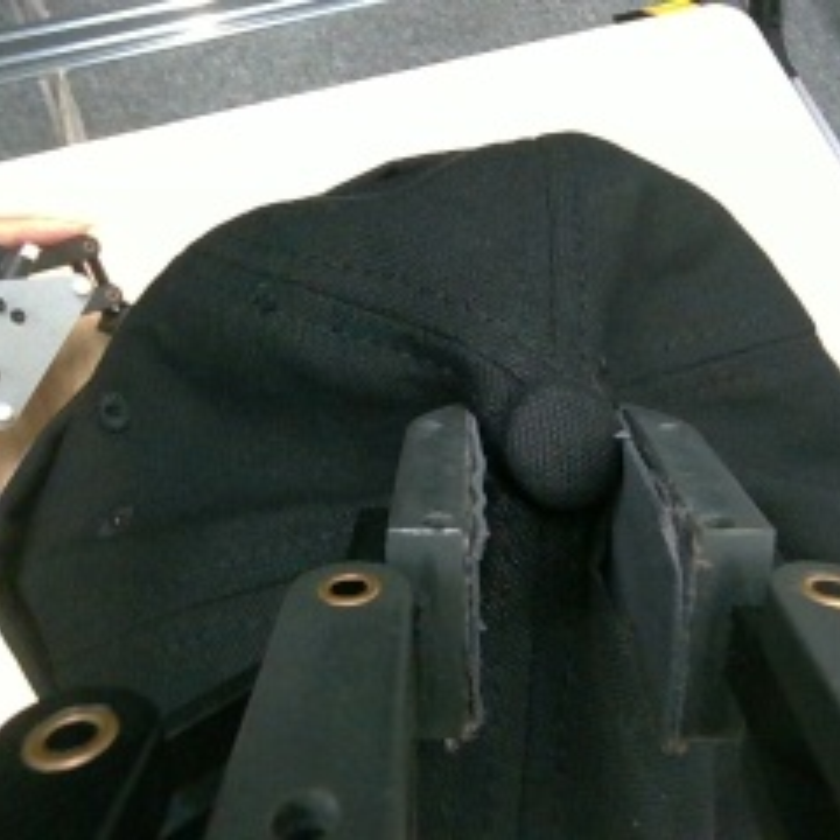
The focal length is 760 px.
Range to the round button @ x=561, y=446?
Approx. 9.7 cm.
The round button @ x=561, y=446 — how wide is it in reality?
Approx. 1.4 cm.
